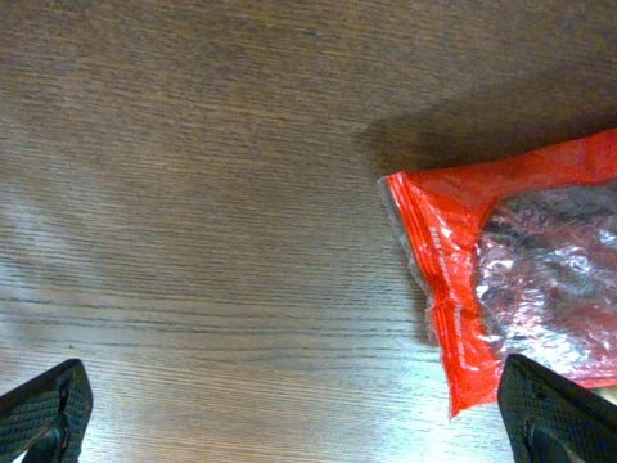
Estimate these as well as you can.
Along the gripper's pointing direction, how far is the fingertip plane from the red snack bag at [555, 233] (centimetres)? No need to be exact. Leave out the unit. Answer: 5
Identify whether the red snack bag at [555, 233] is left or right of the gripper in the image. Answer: right
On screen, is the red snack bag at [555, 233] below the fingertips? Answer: no
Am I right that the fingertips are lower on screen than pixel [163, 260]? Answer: yes
